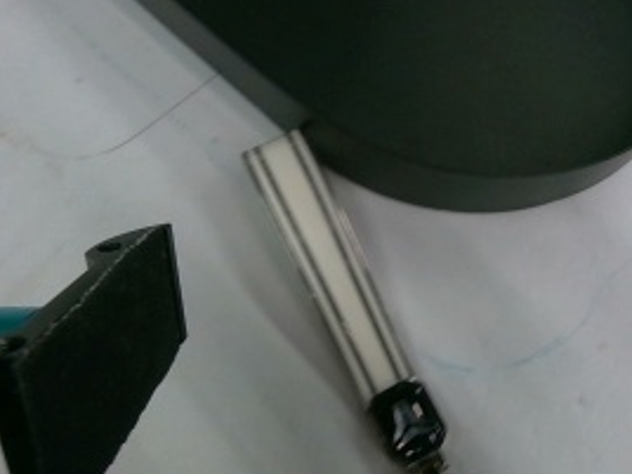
Let me know the depth of the pale striped strap at pixel (331, 260). A rough figure will do.
Answer:
128 millimeters
depth from camera for the small dark clasp at pixel (404, 425)
A rough figure will do.
Answer:
122 millimeters
Please report the distance between the lens and the surface at (357, 180). A rough figure will do.
Answer:
148 millimeters
Depth of the surface at (182, 321) from the viewer? A rough figure will do.
Answer:
96 millimeters
depth of the surface at (241, 123)
A rough figure will do.
Answer:
159 millimeters
I need to know: is the surface at (602, 371) nearer the camera than the surface at (154, 234) is? Write 1 for yes and 0 for no.
Answer:
0
The pale striped strap at pixel (331, 260) and the small dark clasp at pixel (404, 425): distance? A rough figure will do.
Answer:
43 millimeters
